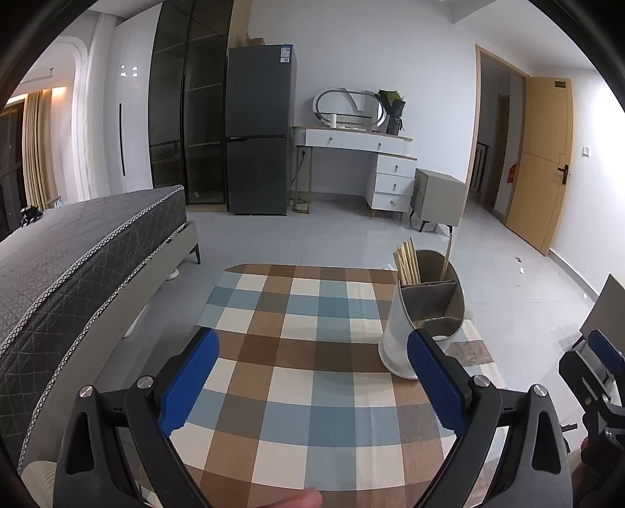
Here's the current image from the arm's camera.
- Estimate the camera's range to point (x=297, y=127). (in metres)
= 1.59
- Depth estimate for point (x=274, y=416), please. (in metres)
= 0.28
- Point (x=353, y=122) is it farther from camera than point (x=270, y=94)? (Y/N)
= Y
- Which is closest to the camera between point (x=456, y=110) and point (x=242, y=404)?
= point (x=242, y=404)
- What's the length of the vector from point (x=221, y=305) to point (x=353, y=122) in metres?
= 2.06
